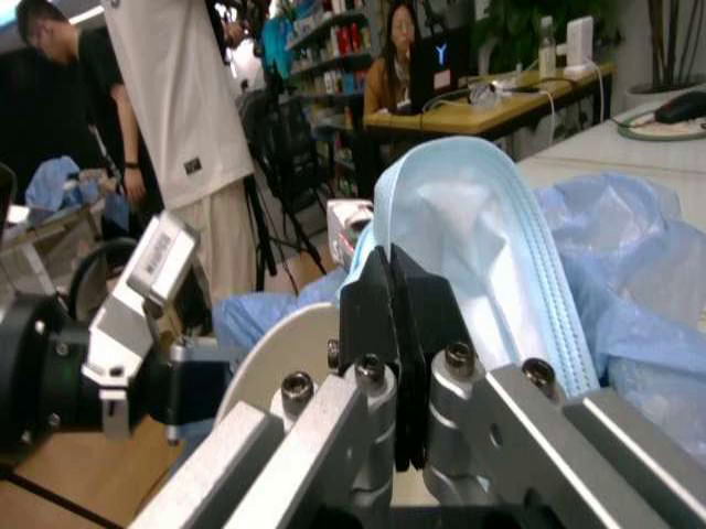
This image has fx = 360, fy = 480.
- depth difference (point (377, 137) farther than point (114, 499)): 0.65 meters
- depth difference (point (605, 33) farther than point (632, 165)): 1.83 meters
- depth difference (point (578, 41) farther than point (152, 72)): 0.47 meters
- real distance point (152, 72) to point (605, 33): 2.90 meters
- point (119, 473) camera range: 1.57 meters
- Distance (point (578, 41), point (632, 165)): 1.13 meters
